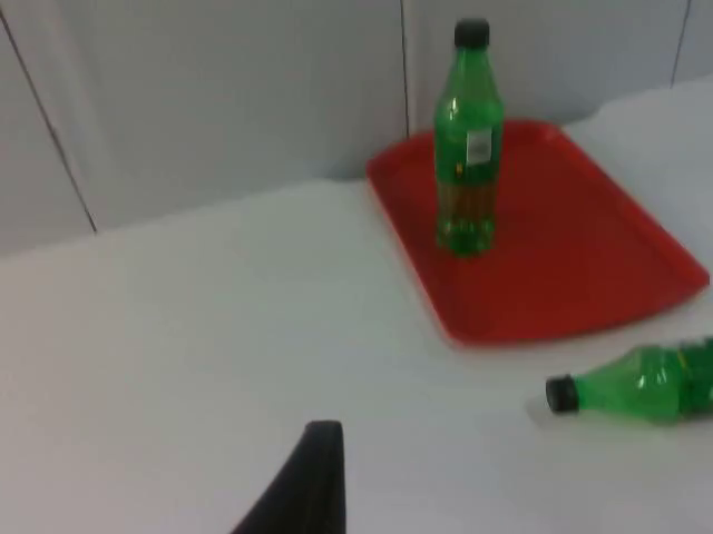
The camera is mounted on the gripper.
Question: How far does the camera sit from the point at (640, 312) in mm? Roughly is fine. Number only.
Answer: 620

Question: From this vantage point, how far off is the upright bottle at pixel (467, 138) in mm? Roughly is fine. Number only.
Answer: 612

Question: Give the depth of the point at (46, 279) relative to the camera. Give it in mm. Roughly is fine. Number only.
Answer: 747

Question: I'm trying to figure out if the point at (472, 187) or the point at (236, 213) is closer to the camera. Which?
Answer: point at (472, 187)

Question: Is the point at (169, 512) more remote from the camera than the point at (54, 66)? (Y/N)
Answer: N

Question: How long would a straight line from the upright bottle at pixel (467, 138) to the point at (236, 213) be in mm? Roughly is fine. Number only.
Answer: 321

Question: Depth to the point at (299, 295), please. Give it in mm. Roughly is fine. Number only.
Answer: 692

